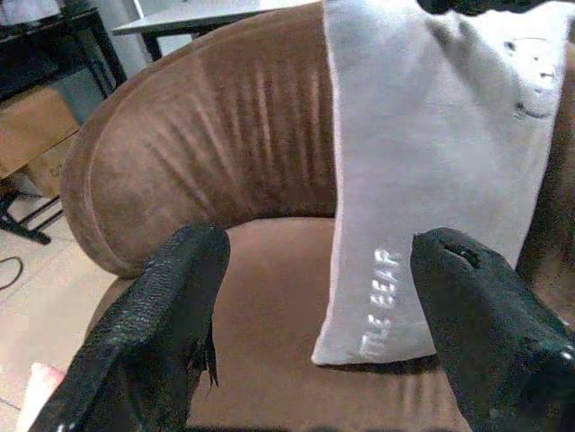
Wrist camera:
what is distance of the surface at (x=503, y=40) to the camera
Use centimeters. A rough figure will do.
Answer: Looks like 30 cm.
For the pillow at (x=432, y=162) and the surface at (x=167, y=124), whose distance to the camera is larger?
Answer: The surface at (x=167, y=124) is further.
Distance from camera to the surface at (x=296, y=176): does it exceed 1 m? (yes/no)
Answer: No.
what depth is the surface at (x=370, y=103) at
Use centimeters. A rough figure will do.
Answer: It's 31 cm away.
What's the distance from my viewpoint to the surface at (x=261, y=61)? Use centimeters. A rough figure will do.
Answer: Approximately 64 cm.
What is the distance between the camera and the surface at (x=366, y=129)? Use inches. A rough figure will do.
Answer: It's roughly 13 in from the lens.
